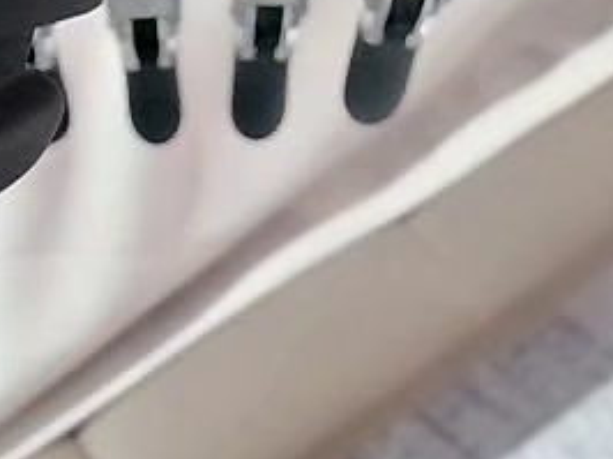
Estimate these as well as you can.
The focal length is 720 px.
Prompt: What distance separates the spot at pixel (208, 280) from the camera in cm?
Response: 32.5

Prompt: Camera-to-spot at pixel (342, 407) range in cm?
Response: 35.3

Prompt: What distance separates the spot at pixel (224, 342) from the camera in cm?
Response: 34.2

